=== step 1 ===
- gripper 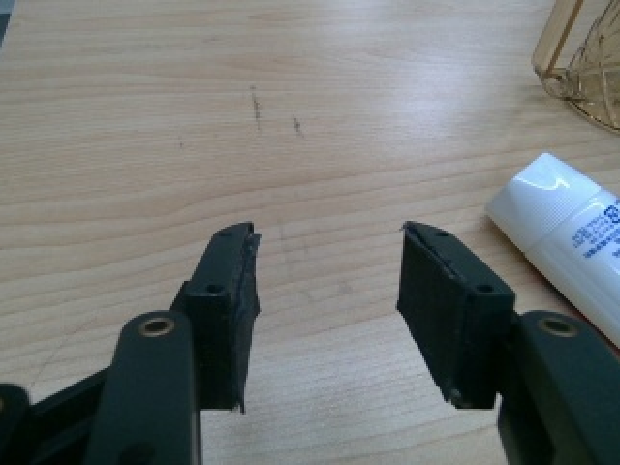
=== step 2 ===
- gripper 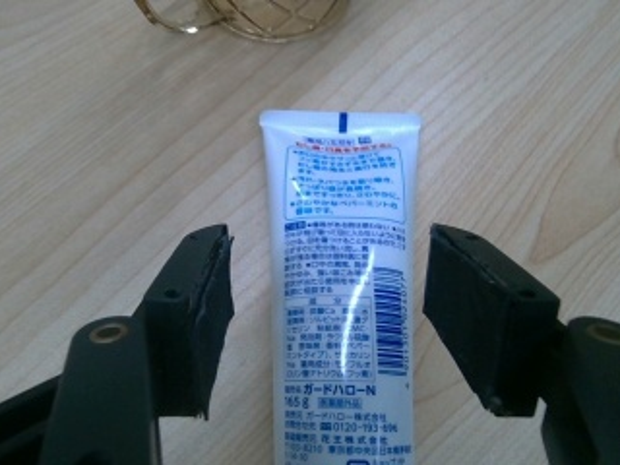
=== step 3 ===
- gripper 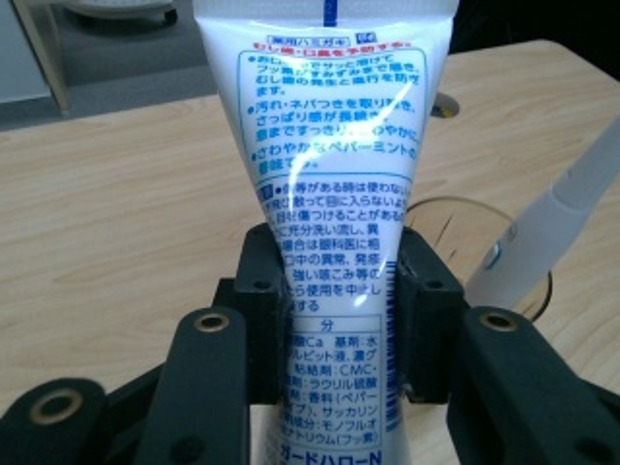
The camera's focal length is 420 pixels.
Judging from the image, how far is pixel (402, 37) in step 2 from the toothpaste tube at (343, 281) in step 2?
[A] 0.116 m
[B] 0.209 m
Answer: [A] 0.116 m
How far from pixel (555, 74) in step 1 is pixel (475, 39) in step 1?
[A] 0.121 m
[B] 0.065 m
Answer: [B] 0.065 m
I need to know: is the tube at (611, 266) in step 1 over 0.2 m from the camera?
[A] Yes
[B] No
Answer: [B] No
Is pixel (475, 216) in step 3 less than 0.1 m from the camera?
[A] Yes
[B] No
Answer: [B] No
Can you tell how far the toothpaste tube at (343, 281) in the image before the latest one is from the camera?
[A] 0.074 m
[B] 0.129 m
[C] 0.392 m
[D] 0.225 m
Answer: [B] 0.129 m
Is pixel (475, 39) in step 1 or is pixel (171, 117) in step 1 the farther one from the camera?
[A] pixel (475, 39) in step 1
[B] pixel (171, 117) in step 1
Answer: [A] pixel (475, 39) in step 1
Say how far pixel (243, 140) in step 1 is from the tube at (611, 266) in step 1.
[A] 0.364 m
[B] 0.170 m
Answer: [B] 0.170 m
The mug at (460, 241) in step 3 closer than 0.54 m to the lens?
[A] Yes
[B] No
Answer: [A] Yes
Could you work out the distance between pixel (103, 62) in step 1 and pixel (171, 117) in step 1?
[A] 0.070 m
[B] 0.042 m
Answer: [A] 0.070 m
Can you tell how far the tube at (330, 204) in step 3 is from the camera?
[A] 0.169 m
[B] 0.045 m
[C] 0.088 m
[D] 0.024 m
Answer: [C] 0.088 m
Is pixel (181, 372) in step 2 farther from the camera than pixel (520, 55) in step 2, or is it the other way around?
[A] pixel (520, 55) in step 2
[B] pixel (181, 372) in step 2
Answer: [A] pixel (520, 55) in step 2
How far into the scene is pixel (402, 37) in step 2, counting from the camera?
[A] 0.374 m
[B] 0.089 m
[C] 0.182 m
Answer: [C] 0.182 m
